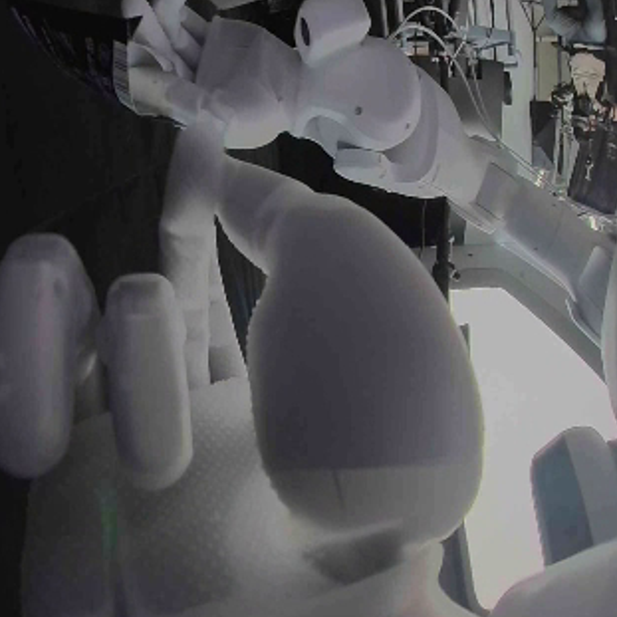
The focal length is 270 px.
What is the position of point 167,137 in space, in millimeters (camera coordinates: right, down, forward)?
(-476, -469, 746)

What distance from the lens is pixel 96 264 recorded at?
506 mm

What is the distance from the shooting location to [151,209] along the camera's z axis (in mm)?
708

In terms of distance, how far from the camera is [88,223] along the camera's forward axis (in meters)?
0.466

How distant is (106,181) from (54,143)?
0.172 m

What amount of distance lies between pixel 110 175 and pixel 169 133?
1.020ft

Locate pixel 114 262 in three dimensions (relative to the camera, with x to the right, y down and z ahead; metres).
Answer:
(-0.504, -0.083, 0.567)

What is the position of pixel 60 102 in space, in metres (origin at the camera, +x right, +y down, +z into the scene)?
(-0.523, -0.346, 0.327)

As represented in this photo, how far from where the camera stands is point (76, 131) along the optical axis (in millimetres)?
388

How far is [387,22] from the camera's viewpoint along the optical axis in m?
1.288

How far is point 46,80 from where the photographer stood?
0.277m

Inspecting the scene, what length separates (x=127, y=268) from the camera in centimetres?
62.2

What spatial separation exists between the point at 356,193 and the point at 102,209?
2541 mm

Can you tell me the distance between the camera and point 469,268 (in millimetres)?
2575

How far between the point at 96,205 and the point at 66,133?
0.162 m

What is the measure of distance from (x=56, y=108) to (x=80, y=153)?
0.107 meters

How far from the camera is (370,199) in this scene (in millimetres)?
2769

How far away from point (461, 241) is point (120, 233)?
325.7cm
